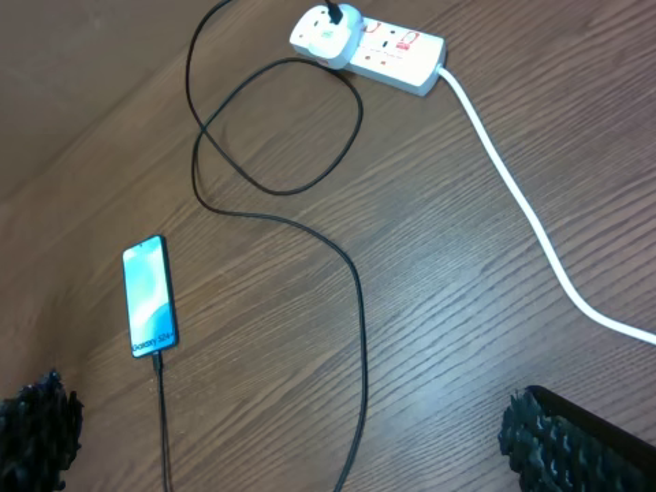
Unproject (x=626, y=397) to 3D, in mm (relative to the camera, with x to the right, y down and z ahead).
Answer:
(249, 126, 384)

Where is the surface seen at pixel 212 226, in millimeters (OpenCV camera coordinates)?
(-156, -27, 589)

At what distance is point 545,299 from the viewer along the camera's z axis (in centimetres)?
42.3

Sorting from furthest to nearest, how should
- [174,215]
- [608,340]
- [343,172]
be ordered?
[174,215], [343,172], [608,340]

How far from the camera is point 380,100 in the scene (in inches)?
21.21

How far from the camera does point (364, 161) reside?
52.7 centimetres

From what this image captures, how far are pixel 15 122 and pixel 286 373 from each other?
0.598 metres

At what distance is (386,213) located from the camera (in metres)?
0.502

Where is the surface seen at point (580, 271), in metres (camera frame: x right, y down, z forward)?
(0.231, 0.023, 0.419)

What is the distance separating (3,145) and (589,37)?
33.30 inches

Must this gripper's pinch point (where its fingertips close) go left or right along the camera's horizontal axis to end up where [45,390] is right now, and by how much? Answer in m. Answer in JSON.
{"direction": "left", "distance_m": 0.049}

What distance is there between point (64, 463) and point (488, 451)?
0.406 m

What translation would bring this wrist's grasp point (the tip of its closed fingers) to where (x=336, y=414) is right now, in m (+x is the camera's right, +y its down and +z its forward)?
(0.015, 0.143, 0.373)

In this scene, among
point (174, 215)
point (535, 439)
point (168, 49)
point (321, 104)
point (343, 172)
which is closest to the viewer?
point (535, 439)

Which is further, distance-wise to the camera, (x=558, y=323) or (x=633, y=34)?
(x=633, y=34)

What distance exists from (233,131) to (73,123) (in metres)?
0.324

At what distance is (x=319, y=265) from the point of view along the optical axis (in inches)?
20.33

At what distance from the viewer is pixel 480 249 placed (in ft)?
1.493

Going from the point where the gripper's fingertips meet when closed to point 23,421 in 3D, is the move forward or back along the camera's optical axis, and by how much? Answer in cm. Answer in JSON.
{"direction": "back", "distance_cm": 2.3}

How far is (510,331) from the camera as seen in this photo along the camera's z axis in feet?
1.404

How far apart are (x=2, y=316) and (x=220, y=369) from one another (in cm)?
45.5

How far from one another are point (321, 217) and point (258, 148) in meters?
0.143

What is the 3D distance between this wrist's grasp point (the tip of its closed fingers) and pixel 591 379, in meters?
0.390

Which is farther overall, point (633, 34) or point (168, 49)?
point (168, 49)

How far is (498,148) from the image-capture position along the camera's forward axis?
47.3cm

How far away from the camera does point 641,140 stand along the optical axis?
0.426 m

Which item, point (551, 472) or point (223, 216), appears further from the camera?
point (223, 216)
